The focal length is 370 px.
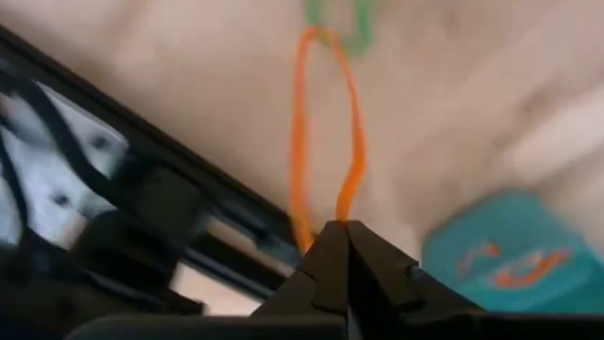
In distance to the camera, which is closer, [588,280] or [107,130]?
[107,130]

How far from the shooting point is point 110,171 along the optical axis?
7.18 inches

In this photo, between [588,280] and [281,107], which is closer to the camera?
[281,107]

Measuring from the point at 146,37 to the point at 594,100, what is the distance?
240mm

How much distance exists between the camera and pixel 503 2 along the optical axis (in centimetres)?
16.7

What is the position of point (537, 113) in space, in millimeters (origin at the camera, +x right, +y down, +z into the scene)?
(132, -32, 202)

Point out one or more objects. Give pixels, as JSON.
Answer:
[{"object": "teal basket", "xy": [524, 268]}]

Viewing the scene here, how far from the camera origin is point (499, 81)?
0.191 m

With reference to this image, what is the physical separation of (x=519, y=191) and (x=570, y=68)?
0.083 m

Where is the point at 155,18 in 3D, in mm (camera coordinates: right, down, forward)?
(-71, -73, 178)

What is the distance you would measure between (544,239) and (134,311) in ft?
0.658

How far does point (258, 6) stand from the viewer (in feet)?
0.567

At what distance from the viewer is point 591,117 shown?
20.2 cm

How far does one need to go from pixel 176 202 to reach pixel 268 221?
2.78 inches

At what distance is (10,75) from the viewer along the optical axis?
18.1cm

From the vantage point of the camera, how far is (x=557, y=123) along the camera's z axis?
20.5 cm

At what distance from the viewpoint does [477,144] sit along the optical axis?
0.709 ft

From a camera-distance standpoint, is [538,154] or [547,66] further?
[538,154]
